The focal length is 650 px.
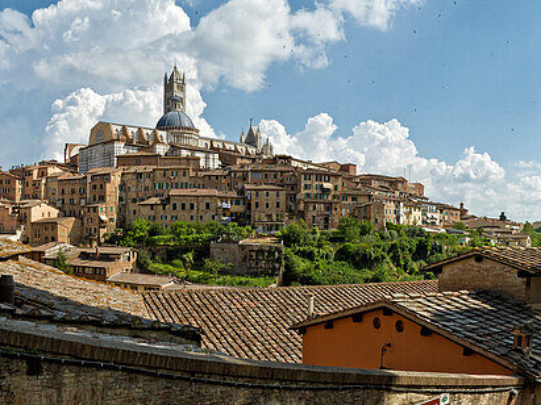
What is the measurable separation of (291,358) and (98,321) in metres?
10.2

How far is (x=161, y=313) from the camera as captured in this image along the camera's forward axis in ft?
58.0

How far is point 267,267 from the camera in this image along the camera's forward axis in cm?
7754

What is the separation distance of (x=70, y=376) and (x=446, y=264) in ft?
50.3

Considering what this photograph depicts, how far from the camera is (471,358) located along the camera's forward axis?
13.8 metres

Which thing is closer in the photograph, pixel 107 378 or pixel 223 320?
pixel 107 378

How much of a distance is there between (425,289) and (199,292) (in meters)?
7.21

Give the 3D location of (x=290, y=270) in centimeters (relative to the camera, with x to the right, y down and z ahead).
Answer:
(142, 750, 7751)

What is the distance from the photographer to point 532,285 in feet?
60.8

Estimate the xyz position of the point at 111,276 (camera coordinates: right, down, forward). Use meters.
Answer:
(-13.90, 6.39, 54.91)

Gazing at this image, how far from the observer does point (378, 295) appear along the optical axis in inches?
852

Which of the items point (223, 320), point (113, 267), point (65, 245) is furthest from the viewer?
point (65, 245)

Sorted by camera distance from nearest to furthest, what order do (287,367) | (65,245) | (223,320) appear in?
(287,367) → (223,320) → (65,245)

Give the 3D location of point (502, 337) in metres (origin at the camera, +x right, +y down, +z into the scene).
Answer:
(4.34, 2.60, 14.67)

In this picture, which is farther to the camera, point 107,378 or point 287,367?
point 287,367

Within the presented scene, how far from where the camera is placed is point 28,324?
6273 millimetres

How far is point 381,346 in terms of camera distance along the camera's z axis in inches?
591

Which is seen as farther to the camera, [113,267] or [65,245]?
[65,245]

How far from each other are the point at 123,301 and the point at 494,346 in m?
7.45

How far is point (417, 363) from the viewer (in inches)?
568

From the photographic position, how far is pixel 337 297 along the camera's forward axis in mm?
21418

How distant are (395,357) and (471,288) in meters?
5.31

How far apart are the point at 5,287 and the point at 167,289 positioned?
13701 millimetres
